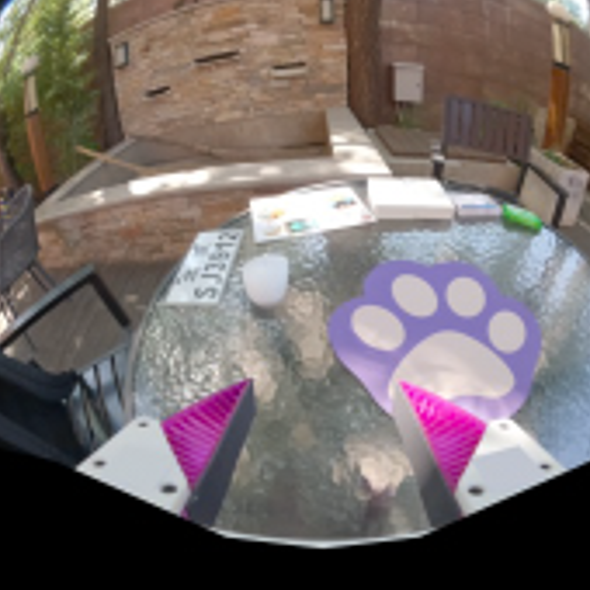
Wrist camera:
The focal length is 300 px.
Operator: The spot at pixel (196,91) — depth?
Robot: 100.0 inches
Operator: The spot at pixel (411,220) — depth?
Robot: 19.6 inches
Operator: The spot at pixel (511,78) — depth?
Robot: 86.0 inches
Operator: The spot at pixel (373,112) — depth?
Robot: 100.9 inches
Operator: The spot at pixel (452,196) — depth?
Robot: 20.8 inches
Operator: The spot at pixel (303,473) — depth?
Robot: 9.2 inches
